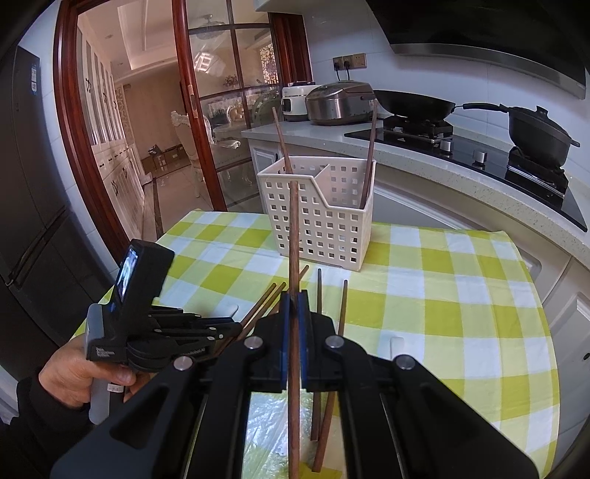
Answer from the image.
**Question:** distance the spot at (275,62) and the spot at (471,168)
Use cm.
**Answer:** about 150cm

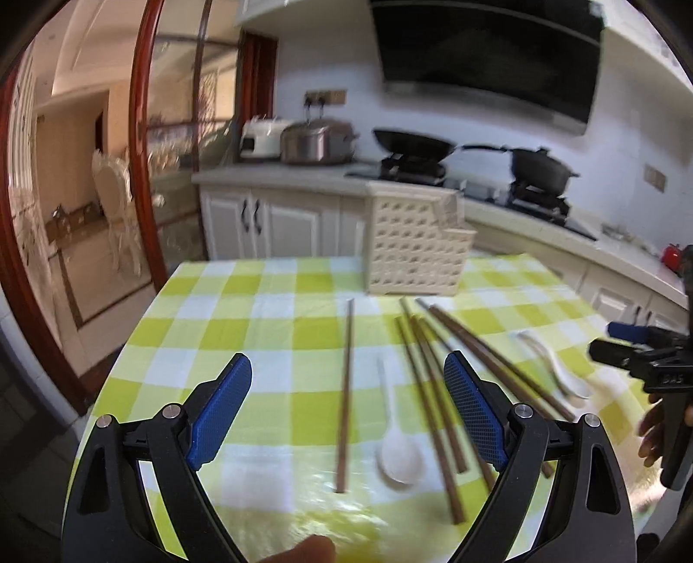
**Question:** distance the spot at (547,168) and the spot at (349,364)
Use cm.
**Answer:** about 81cm

